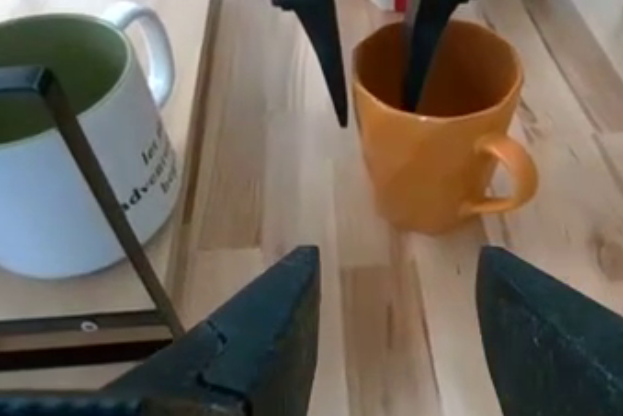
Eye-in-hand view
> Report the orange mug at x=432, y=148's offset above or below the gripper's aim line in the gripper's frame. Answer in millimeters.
down: 33 mm
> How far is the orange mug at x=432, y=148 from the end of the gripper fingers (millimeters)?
183 mm
